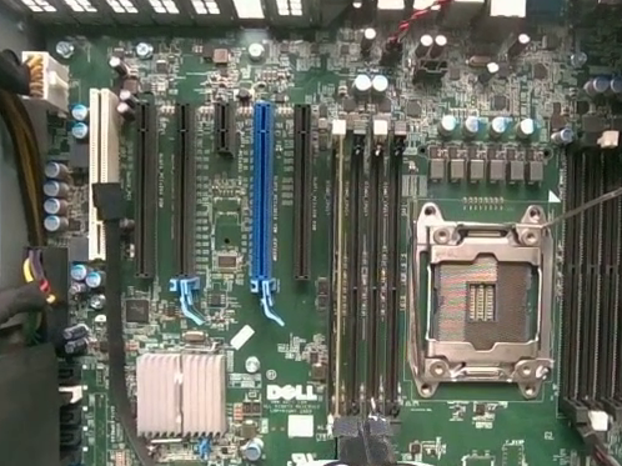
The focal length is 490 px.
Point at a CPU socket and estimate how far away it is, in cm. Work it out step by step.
Position in the image: (482, 289)
Endpoints: (481, 224), (481, 381)
Span in the image = 381 − 224 = 157 px
Actual span ≈ 8.4 cm
Depth = focal length × actual span ÷ span in the image = 490 × 8.4 ÷ 157 = 26.2 cm
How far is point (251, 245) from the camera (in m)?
0.262
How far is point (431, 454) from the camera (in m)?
0.266
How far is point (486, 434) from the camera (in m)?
0.267
